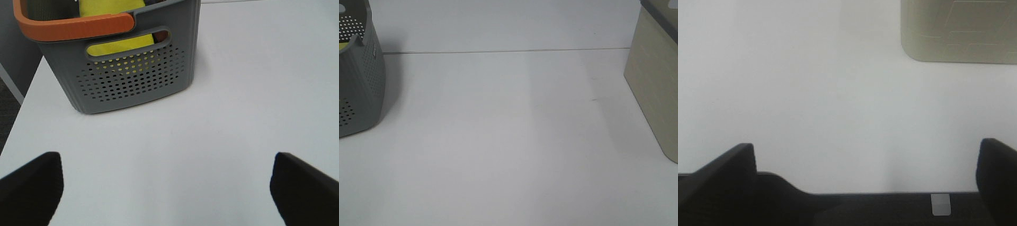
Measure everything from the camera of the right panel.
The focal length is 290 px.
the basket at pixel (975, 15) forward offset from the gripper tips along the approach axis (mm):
148
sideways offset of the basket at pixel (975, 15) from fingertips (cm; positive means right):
9.6
